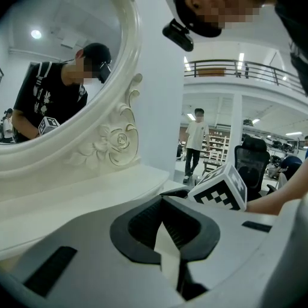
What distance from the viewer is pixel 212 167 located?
300.1 centimetres

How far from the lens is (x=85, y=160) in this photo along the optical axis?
0.19m

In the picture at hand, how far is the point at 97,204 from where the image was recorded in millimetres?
139

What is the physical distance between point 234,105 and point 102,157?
9.446 ft

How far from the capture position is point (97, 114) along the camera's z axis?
0.577 feet

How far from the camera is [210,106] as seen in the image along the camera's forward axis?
9.873 feet

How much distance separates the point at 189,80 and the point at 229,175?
3.12 metres

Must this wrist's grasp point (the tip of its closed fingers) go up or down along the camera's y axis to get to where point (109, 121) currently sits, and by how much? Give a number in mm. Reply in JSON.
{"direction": "up", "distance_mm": 136}

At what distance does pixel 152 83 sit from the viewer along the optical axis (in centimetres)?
32.9

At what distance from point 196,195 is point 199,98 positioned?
11.142 ft

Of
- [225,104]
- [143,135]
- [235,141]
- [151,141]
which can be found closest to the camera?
[143,135]

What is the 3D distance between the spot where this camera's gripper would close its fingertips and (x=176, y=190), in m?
0.13

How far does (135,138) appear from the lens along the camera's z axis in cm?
30.1

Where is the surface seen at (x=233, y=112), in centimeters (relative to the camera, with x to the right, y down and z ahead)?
(199.8, -105.4, 172.4)

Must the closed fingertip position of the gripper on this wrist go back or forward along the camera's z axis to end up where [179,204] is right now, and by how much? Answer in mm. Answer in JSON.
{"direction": "back", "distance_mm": 29}

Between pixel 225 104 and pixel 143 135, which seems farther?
pixel 225 104

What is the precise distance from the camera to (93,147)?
0.656ft

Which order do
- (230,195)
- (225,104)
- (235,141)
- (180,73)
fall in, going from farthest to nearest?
(225,104), (235,141), (180,73), (230,195)

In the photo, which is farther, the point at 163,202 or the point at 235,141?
the point at 235,141

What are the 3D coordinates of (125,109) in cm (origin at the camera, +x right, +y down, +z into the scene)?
(-8.2, -12.7, 23.9)

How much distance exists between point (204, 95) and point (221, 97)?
512mm

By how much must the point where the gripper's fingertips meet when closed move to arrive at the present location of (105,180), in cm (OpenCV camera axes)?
(-13.9, 1.5, 10.8)

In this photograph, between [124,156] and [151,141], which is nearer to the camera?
[124,156]

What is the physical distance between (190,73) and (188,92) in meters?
0.82

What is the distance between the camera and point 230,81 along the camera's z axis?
4.935 ft

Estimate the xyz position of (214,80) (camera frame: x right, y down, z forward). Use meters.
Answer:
(1.604, -1.998, 1.743)

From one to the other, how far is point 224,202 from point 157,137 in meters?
0.41
